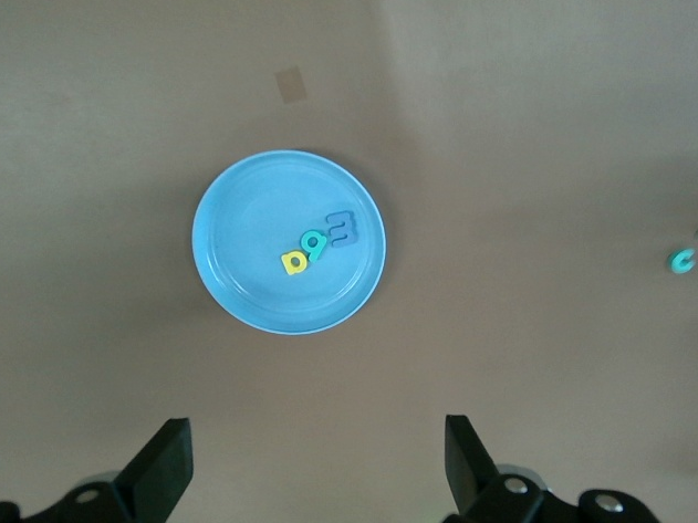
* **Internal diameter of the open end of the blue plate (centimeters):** 18.7cm
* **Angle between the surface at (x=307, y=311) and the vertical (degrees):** 65 deg
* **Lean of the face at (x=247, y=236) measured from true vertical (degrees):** 88 deg
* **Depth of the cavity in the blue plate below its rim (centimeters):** 1.9cm
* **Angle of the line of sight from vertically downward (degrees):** 19 deg
